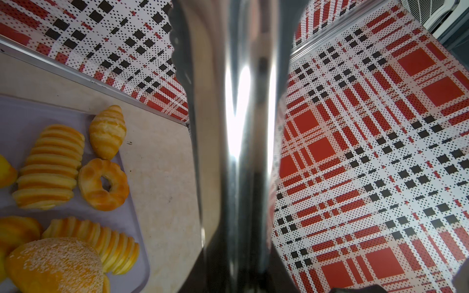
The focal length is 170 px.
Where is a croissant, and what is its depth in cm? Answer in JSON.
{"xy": [108, 129], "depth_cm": 36.7}
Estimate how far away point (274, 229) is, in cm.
62.8
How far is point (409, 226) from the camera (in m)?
0.489
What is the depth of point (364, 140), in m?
0.559
